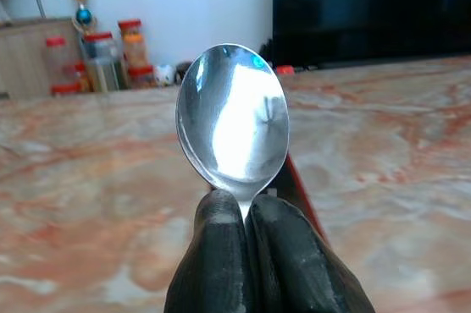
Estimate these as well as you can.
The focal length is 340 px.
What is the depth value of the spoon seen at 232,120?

~4.6 in

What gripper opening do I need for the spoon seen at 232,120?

~1.8 in

